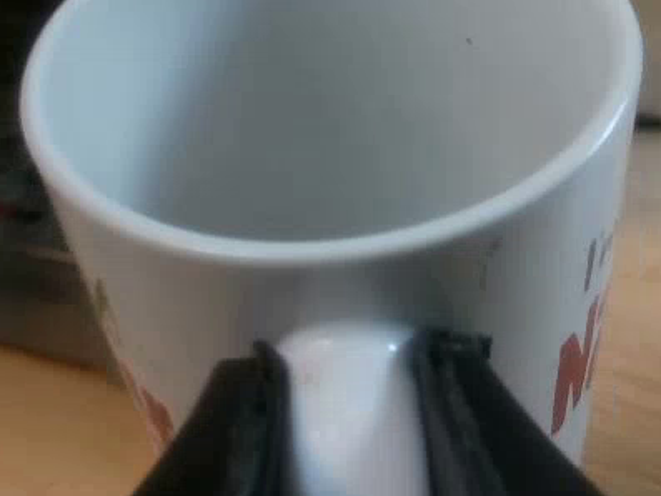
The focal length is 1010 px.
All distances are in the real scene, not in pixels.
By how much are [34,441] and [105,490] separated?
37 mm

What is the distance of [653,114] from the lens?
37.5 centimetres

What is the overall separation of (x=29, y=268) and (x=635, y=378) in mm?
195

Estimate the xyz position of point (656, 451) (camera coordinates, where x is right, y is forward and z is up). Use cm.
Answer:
(9.4, 29.8, -5.9)

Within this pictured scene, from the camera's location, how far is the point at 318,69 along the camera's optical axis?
17.9 centimetres

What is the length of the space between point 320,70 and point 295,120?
0.037 ft

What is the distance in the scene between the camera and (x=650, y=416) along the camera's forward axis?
30.5cm

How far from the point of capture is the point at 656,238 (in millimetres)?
347

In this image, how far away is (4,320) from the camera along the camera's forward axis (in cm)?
34.5

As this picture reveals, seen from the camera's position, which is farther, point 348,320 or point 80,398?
point 80,398

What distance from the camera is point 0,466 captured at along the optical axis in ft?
1.154

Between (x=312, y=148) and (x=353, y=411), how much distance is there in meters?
0.091

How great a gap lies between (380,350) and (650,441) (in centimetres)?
21.3

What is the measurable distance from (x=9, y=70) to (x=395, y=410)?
345 millimetres

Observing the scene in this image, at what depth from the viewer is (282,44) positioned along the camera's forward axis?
175 mm

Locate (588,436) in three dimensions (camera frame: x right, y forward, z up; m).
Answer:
(0.077, 0.306, -0.056)

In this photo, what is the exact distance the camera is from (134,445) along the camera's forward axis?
343mm

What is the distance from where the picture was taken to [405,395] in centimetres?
10.7

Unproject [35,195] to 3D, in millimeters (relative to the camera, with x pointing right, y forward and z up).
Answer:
(-102, 354, 18)
